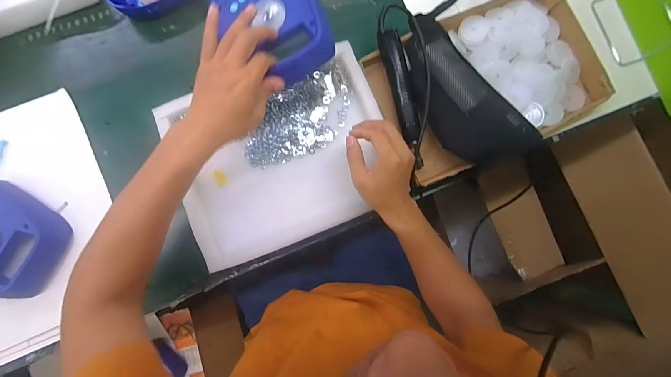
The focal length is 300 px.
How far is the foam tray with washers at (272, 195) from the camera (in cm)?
51.8
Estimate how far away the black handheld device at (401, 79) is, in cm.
53.6
